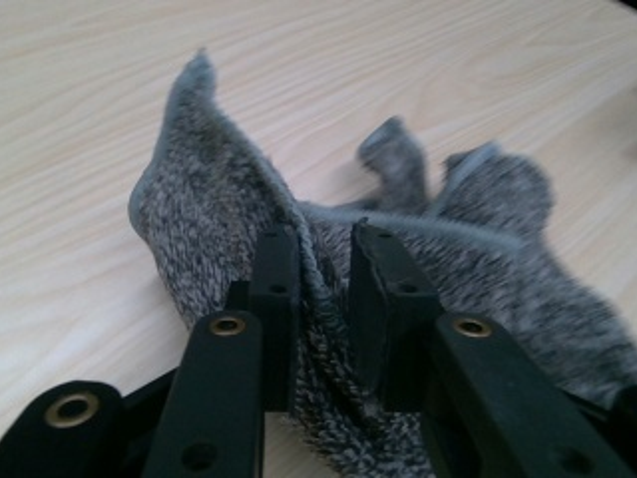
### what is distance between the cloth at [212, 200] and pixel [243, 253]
Approximately 26 mm.

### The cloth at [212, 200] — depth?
Approximately 149 mm.

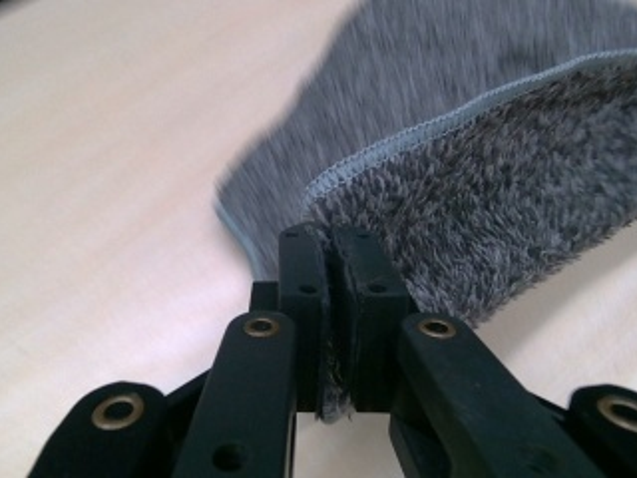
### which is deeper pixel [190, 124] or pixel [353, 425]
Pixel [190, 124].

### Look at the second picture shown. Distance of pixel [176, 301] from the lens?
Approximately 183 mm.

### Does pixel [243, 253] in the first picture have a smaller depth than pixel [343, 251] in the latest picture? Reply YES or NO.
NO.

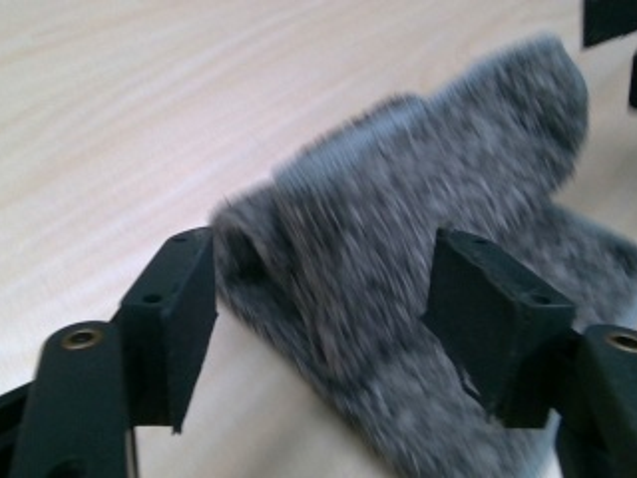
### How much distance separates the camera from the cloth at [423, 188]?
Approximately 147 mm.

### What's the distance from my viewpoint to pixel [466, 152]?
Approximately 158 mm.

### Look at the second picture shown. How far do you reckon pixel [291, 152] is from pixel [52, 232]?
Approximately 128 mm.

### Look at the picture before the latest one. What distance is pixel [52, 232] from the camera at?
Approximately 209 mm.

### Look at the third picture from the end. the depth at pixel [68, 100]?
Approximately 229 mm.

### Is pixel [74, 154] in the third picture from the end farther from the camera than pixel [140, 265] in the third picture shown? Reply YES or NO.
YES.

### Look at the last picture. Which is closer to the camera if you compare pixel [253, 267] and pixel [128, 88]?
Pixel [253, 267].

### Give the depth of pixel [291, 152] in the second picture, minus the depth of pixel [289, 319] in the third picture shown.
61 mm.

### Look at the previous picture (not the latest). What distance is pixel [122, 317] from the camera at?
Approximately 181 mm.

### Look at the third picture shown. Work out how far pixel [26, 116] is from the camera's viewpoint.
Approximately 203 mm.

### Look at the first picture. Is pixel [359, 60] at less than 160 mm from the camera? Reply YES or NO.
NO.

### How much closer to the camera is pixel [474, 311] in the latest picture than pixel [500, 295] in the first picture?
83 mm.

